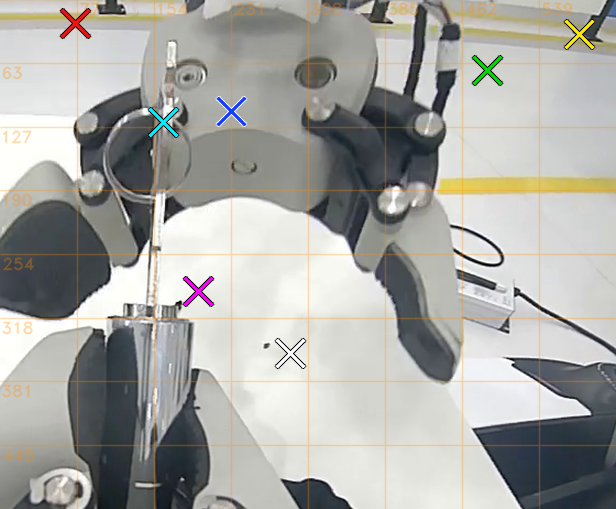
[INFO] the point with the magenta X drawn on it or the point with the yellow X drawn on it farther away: the point with the yellow X drawn on it
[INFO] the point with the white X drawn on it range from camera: 40 cm
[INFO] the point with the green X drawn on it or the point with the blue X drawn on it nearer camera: the point with the blue X drawn on it
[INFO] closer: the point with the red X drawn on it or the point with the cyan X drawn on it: the point with the cyan X drawn on it
